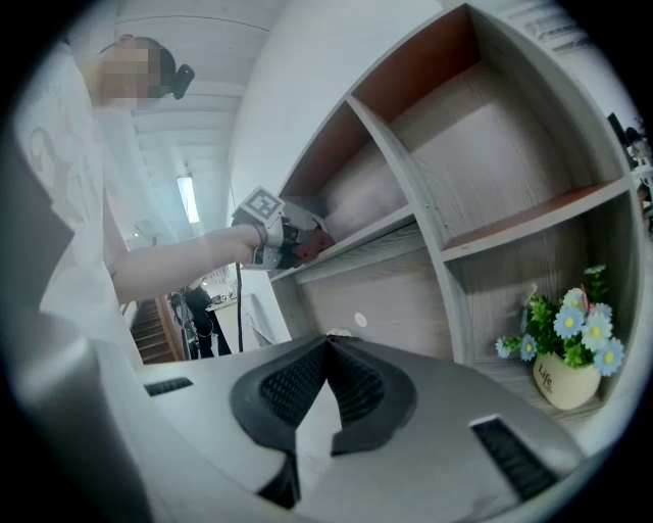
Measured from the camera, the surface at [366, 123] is 17.6 centimetres away.
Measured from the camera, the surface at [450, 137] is 18.6 centimetres away.
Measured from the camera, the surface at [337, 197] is 43.0 centimetres away.
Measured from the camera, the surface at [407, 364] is 6.4 centimetres away.
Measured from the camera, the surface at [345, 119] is 22.7 centimetres away.
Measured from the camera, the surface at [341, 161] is 36.1 centimetres away.
